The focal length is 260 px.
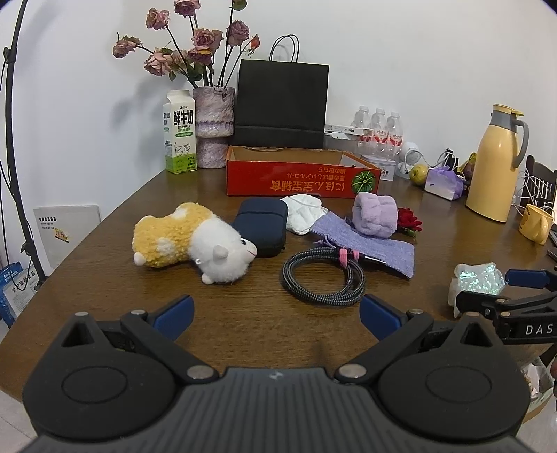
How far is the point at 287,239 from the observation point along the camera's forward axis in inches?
14.13

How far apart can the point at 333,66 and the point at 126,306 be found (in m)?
0.864

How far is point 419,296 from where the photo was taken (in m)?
0.255

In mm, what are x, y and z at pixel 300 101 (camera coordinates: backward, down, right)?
(-669, -370, 66)

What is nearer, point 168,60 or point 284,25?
point 168,60

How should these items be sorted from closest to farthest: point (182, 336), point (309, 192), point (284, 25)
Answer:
point (182, 336) → point (309, 192) → point (284, 25)

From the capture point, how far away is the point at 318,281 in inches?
10.95

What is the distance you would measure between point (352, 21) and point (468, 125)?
636mm

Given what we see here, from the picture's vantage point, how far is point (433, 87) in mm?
745

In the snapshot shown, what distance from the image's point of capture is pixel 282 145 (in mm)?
718

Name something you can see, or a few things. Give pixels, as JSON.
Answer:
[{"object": "cable", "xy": [322, 279]}]

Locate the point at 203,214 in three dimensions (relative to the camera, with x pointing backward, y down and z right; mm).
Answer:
(-285, -20, -83)

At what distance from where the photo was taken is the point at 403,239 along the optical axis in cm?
38.3

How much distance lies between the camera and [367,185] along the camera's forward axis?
1.768ft

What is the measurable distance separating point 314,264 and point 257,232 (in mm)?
79

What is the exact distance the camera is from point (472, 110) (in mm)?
780

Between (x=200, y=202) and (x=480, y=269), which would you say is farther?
(x=200, y=202)

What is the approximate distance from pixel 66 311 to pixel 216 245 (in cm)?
17.8
